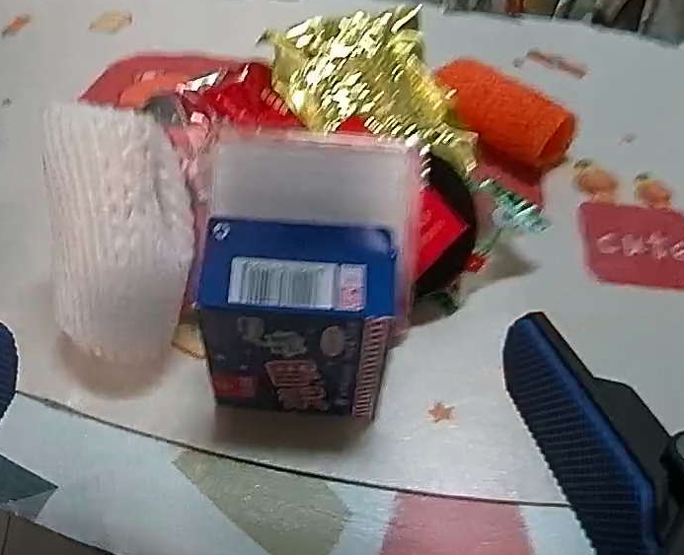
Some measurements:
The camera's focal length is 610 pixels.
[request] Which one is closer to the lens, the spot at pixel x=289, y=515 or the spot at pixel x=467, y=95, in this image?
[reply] spot at pixel x=289, y=515
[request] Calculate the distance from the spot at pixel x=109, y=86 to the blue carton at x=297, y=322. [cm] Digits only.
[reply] 36.1
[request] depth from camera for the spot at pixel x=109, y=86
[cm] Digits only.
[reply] 48.7
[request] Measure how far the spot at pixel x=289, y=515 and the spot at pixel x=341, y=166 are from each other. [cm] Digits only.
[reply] 17.1
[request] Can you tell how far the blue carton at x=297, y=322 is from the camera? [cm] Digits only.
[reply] 23.9
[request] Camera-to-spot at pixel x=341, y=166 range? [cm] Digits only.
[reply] 30.0
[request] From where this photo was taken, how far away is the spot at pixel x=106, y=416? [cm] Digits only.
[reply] 28.8
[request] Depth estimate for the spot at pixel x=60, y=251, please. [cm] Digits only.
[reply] 27.6
